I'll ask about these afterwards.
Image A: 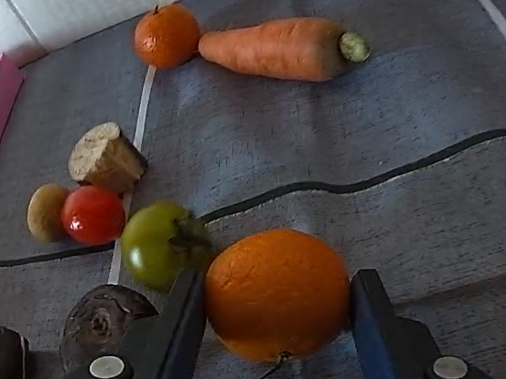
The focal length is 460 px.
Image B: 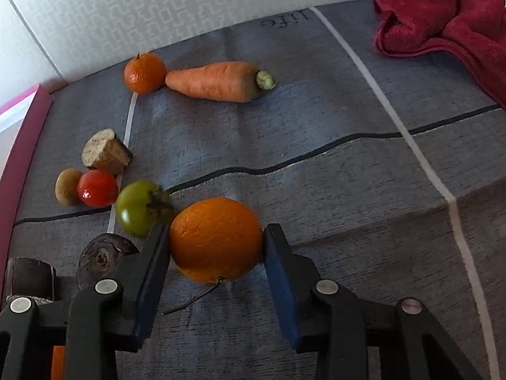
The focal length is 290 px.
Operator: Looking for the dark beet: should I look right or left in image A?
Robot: Left
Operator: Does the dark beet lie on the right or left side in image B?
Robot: Left
